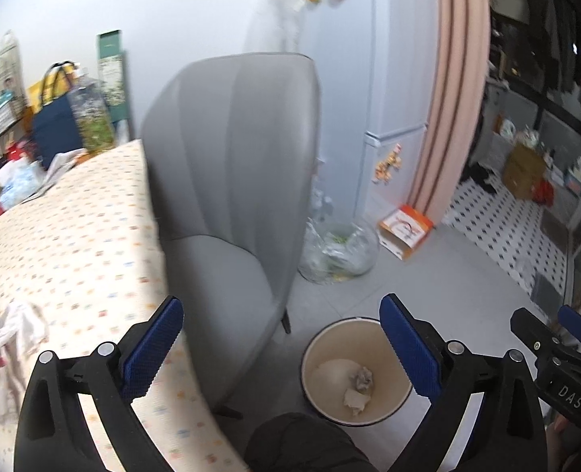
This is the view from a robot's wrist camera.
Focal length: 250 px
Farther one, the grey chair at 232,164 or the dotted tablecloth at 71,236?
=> The grey chair
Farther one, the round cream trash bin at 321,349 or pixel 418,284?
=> Pixel 418,284
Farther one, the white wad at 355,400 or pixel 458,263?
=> Pixel 458,263
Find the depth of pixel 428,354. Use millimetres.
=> 65 mm
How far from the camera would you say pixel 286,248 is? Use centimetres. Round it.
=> 45 cm
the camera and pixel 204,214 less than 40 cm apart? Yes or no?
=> No
